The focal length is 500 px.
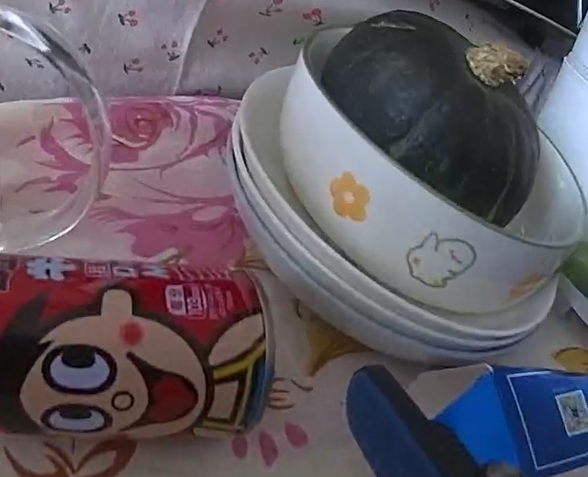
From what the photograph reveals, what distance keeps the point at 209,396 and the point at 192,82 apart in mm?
222

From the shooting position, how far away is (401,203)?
0.16 metres

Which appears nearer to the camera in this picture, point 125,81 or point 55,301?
point 55,301

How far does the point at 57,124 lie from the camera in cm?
22.4

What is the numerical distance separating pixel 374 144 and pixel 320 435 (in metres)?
0.10

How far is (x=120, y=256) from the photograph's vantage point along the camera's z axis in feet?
0.61

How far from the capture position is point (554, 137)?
0.915 ft

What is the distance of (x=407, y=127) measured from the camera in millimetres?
158

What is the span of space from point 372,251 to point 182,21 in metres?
0.18

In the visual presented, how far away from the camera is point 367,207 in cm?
16.6

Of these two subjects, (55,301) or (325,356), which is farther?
(325,356)

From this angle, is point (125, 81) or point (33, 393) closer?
point (33, 393)

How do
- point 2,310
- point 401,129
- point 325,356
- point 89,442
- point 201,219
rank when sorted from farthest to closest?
1. point 201,219
2. point 325,356
3. point 401,129
4. point 89,442
5. point 2,310

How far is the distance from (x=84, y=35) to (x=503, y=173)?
0.22 metres

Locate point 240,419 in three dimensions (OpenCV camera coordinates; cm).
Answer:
(-1.2, 4.8, 12.7)

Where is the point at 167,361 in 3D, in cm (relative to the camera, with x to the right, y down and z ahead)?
(-2.9, 3.0, 11.3)

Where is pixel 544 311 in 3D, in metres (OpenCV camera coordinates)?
(0.112, 0.030, 0.195)

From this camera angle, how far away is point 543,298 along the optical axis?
0.659 feet

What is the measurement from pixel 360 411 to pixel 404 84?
0.342ft

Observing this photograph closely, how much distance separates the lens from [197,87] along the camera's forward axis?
0.29 metres

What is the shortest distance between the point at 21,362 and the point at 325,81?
0.14 metres

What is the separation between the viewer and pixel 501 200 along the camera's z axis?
16.7cm

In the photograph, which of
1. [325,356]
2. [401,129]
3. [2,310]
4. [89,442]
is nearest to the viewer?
[2,310]
